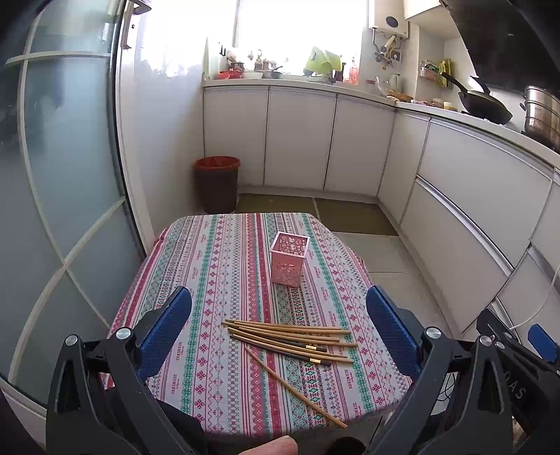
Question: closest to cam between the bamboo chopstick at x=230, y=329 and the pink lattice basket? Answer in a sentence.
Answer: When the bamboo chopstick at x=230, y=329 and the pink lattice basket are compared by distance to the camera, the closer is the bamboo chopstick.

Question: need width of the pink lattice basket
Answer in a sentence.
Answer: From the image, the width of the pink lattice basket is estimated at 7.0 centimetres.

Question: How big is the pink lattice basket along its longest side? Answer in a sentence.
Answer: The maximum extent of the pink lattice basket is roughly 12.3 centimetres.

